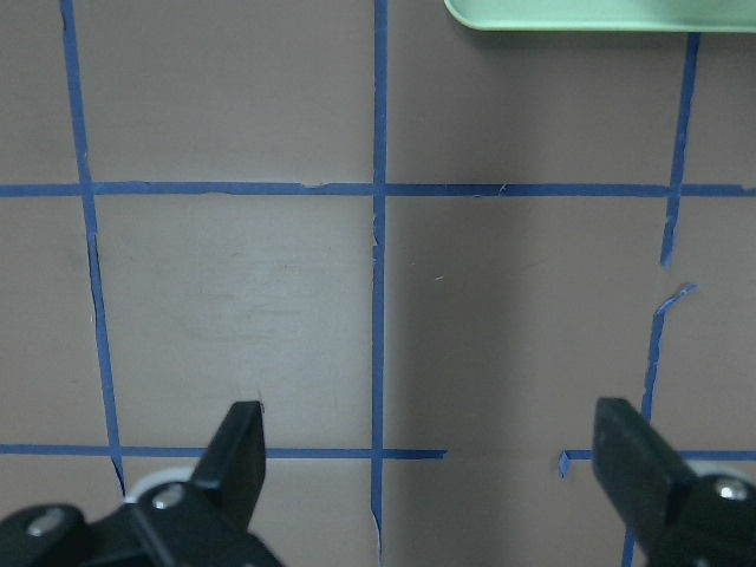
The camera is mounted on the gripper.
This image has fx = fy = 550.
(1) Align with the mint-green rectangular tray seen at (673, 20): left or right?
Solution: right
(2) How far should I advance the hand so its fingertips are level with the mint-green rectangular tray?
Solution: 29.8 cm
(3) For the mint-green rectangular tray, give the up-or-down offset from the gripper's boresight in the wrist image.
Solution: 17.7 cm up
